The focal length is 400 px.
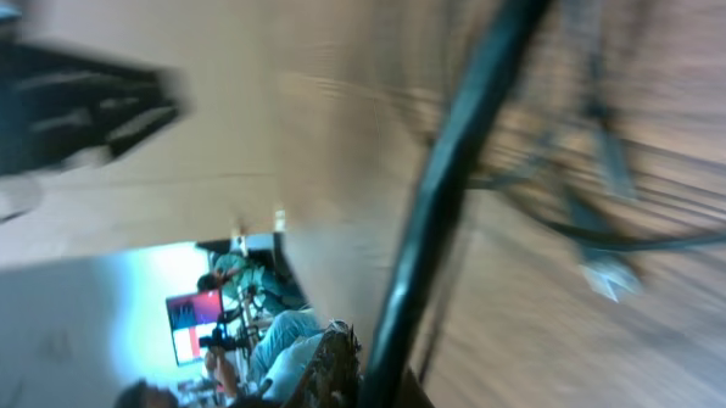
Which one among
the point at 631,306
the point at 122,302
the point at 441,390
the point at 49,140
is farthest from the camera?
the point at 122,302

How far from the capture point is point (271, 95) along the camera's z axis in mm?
752

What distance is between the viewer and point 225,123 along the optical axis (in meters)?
0.803

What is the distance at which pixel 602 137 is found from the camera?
15.1 centimetres

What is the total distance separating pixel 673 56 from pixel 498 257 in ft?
0.402

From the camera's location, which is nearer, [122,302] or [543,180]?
[543,180]

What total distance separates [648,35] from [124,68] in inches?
10.06

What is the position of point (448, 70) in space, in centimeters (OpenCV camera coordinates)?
(5.2, -8.1, 23.6)

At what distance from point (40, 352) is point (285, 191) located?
10.878 feet

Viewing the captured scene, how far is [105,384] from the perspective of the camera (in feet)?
10.024

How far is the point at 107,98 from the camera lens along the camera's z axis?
0.223 meters

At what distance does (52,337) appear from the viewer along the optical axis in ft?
9.659

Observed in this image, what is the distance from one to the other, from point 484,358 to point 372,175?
0.182m

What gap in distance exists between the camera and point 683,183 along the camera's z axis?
0.127 metres

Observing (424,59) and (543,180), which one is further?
(424,59)

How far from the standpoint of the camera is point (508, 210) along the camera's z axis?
20.5 centimetres

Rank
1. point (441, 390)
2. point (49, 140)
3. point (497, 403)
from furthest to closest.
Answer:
point (441, 390) > point (497, 403) > point (49, 140)

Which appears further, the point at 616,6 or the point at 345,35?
the point at 345,35

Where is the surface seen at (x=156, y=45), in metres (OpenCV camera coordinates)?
(-0.371, -0.285, 0.708)

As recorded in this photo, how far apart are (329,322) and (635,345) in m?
0.461

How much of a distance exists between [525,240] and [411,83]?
0.462ft

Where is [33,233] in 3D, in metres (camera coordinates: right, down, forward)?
(-0.592, 0.052, 0.713)

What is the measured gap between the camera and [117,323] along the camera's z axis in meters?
3.087
